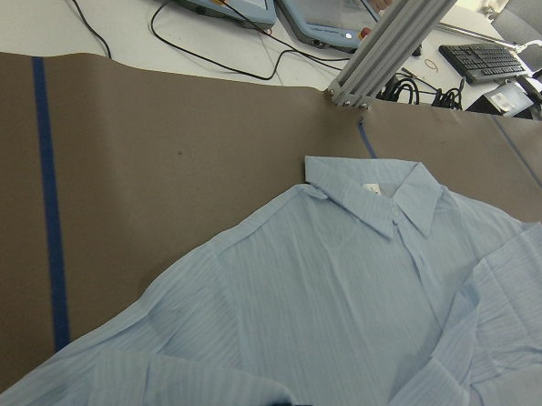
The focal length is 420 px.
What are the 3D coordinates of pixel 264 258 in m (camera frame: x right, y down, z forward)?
(-0.006, 0.052, 0.396)

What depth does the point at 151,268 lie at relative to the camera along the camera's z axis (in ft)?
1.115

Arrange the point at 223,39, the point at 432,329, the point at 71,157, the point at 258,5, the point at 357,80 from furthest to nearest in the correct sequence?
the point at 258,5
the point at 223,39
the point at 357,80
the point at 432,329
the point at 71,157

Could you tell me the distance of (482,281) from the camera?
52.6 cm

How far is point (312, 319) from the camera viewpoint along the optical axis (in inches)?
15.08

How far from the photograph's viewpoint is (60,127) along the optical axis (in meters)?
0.373

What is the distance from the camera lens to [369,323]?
0.410 metres

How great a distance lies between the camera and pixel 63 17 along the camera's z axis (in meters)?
0.604

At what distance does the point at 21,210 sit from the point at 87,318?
0.322 feet

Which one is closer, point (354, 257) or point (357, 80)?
point (354, 257)

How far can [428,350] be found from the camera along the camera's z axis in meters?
0.424

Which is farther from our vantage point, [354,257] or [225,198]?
[354,257]

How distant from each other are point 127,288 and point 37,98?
0.198m

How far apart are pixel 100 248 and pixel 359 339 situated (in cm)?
24.2

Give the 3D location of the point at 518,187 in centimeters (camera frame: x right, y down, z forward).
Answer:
(42.2, -2.7, 72.8)

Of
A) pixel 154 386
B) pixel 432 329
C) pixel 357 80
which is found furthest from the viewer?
pixel 357 80

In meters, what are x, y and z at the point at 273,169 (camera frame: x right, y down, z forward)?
(0.003, -0.037, 0.472)

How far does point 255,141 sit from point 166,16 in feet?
1.236

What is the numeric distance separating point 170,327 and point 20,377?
101mm

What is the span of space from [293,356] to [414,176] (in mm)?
330

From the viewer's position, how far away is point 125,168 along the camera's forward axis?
1.250 feet

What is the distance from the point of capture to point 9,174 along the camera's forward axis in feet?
1.078

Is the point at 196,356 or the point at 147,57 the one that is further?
the point at 147,57
